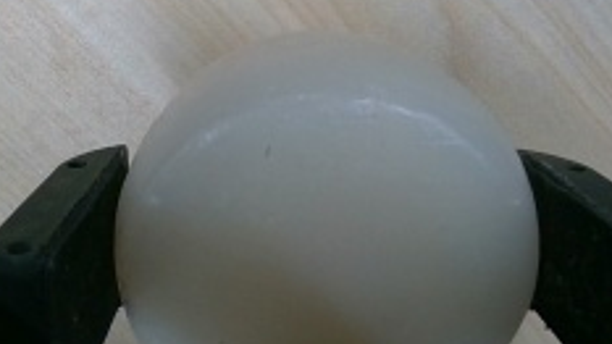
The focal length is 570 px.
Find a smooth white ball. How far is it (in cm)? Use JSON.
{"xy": [327, 227], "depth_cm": 7.4}
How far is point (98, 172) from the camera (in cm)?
8.8
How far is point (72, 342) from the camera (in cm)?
7.2
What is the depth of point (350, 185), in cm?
7.2
